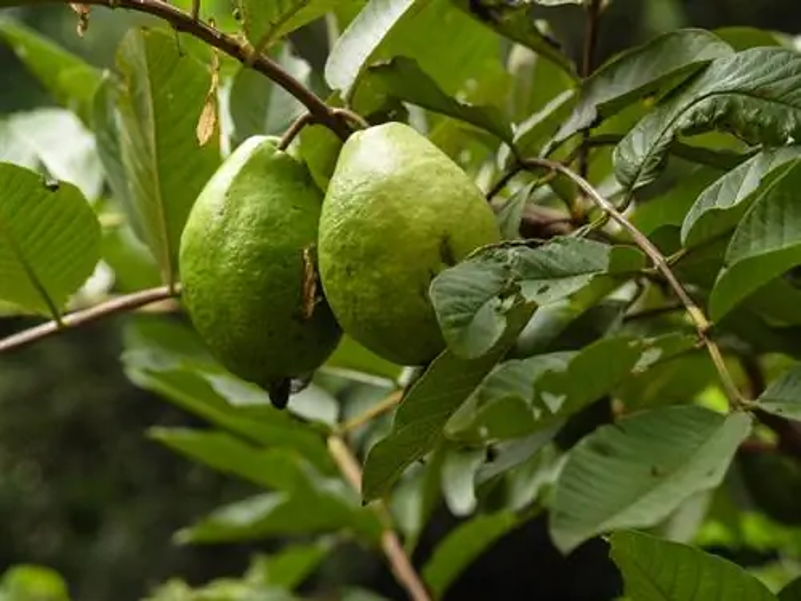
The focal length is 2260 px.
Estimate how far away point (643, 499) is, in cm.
76.1
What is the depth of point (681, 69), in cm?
77.5
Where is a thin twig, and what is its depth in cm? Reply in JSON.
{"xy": [660, 268], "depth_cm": 73.4}
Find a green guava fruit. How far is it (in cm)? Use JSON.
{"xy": [257, 268], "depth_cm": 76.2}
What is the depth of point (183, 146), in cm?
90.1
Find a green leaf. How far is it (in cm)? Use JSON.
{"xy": [161, 138], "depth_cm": 89.9}
